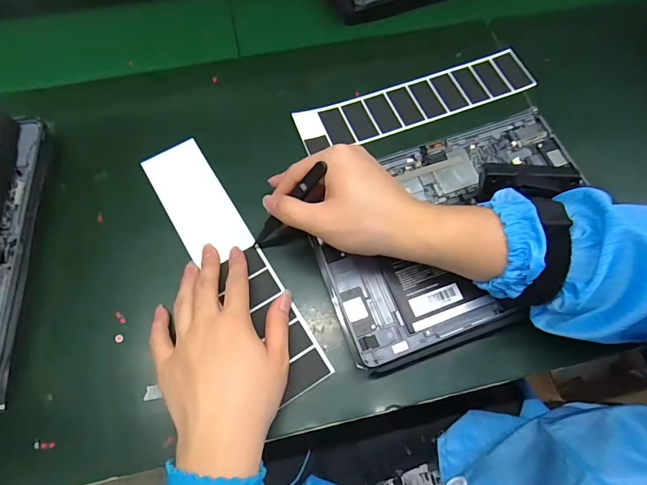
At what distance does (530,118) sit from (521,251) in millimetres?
189

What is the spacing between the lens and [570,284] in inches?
10.23

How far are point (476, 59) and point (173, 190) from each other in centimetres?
36.4

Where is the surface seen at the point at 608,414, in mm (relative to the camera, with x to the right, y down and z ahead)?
(208, 125, 281)

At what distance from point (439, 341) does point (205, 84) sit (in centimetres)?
34.5

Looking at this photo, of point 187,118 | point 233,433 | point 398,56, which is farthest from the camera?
point 398,56

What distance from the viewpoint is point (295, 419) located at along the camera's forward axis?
302mm

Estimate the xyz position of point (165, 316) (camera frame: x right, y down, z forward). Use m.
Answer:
(-0.132, 0.062, 0.323)

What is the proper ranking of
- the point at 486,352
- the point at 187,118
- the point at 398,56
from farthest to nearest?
the point at 398,56 → the point at 187,118 → the point at 486,352

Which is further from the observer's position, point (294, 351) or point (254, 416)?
point (294, 351)

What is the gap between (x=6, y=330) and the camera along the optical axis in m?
0.306

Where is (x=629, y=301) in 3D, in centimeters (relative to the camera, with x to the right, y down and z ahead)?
(19.6, 3.8, 24.7)

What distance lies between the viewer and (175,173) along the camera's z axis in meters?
0.384

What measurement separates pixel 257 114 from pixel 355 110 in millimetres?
106

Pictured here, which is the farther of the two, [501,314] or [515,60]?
[515,60]

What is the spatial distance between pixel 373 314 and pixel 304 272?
76mm

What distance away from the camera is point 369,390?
12.26 inches

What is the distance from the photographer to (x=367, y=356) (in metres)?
0.296

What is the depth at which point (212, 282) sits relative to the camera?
0.319m

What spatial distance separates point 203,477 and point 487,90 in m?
0.443

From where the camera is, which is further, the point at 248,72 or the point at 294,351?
the point at 248,72

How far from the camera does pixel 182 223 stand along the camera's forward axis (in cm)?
36.4

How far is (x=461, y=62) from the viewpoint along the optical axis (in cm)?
44.0
